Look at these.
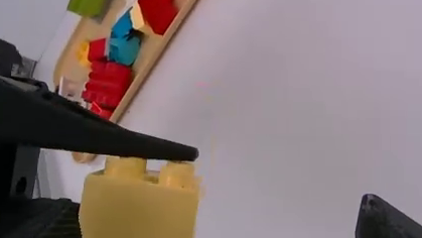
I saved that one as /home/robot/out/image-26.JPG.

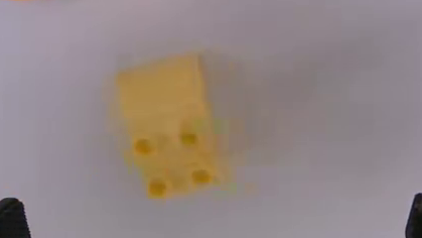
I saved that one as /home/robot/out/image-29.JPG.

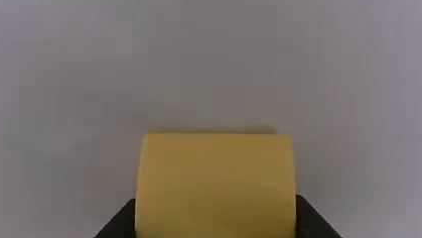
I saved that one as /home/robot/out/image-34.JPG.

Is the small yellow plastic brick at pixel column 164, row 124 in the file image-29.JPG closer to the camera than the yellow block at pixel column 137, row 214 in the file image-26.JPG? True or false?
false
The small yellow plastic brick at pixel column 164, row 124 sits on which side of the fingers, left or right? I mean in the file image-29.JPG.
left
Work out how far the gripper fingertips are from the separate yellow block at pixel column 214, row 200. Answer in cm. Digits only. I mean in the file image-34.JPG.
1.7
